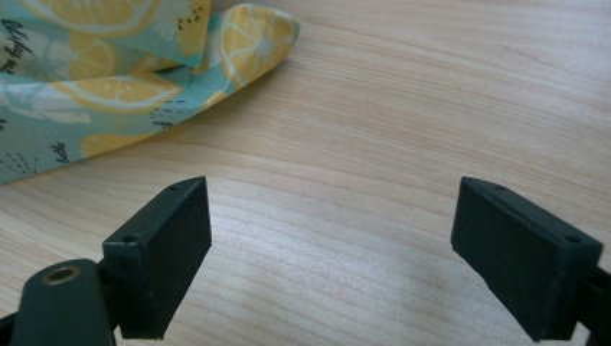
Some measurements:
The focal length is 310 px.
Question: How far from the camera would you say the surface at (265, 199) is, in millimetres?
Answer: 141 millimeters.

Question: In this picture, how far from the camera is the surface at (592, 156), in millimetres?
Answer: 134 millimeters.

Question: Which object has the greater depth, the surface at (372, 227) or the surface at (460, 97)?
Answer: The surface at (460, 97).

